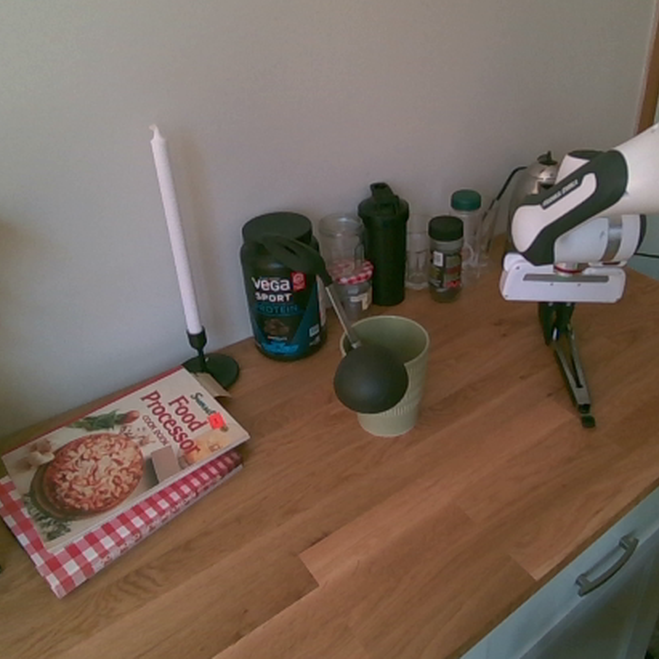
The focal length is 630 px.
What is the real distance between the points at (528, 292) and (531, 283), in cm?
1.9
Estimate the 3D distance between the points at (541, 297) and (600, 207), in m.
0.345
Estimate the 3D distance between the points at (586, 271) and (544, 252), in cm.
20.5
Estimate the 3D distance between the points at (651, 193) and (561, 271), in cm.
34.5
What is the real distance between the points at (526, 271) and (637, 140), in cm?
36.2
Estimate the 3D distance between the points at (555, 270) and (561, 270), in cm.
1.0
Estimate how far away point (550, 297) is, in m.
1.030
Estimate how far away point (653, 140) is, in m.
0.646
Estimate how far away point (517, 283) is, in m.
1.015
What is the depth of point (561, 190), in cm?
76.2
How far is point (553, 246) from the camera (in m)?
0.825
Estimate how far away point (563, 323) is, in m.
1.068
